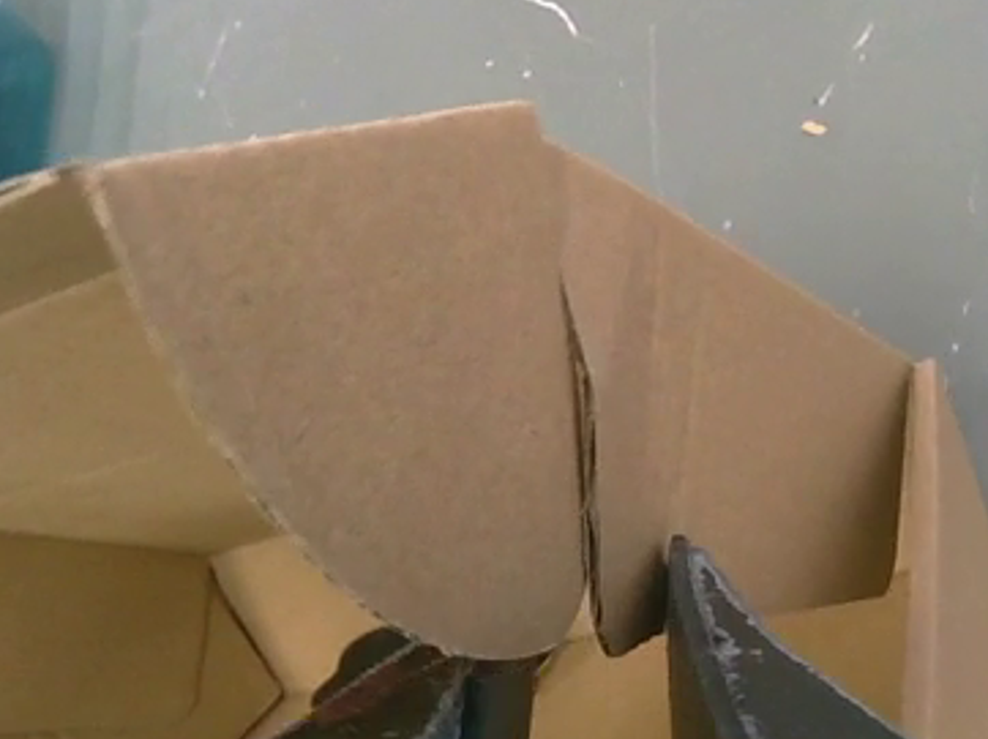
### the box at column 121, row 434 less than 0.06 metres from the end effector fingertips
No

